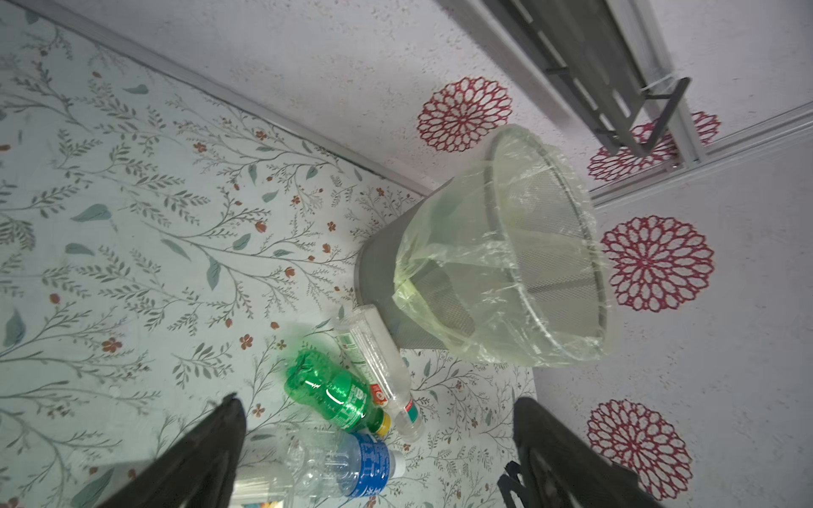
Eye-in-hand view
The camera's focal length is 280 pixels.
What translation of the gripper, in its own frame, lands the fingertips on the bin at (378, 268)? 0.003 meters to the left, 0.129 meters down, 0.321 meters forward
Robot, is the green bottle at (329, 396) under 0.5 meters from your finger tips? yes
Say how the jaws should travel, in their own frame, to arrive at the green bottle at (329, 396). 0.063 meters to the left, 0.220 meters down, 0.180 meters forward
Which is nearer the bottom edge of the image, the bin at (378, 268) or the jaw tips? the jaw tips
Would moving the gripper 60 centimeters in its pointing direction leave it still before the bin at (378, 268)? no
